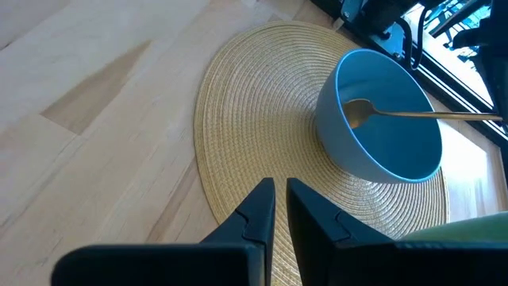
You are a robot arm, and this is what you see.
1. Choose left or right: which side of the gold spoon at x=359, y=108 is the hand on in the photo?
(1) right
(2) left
(2)
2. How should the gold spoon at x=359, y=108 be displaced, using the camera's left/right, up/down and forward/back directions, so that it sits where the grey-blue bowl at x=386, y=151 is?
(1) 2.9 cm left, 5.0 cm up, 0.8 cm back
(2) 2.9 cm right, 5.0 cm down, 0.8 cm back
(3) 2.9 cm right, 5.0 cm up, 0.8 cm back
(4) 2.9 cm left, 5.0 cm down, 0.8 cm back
(2)
